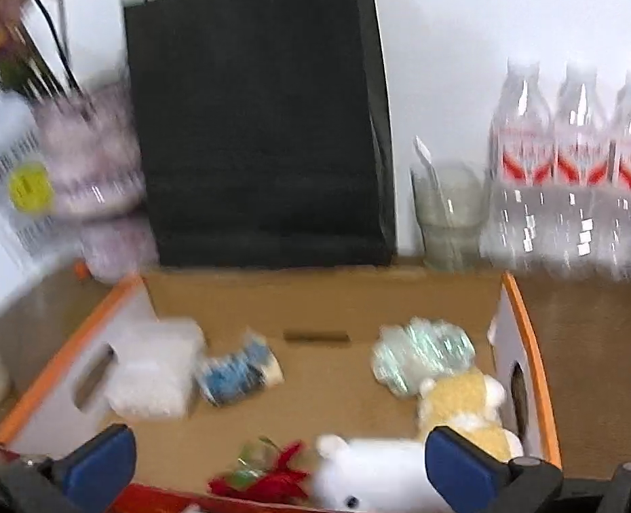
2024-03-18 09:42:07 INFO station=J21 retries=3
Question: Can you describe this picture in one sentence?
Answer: An open cardboard box with orange edges holds several small items, including soft toys, in front of a gripper, with a black bag, a glass and clear plastic bottles behind it.

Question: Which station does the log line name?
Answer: Station J21

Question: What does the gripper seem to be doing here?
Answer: It seems to be picking up items from the open box or placing them in it.

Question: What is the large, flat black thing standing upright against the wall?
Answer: It looks like a black paper bag.

Question: Please report the distance between the lens and the red-and-green sprig located at (274, 475). Use metres. Round it. Digits only.
Answer: 0.25

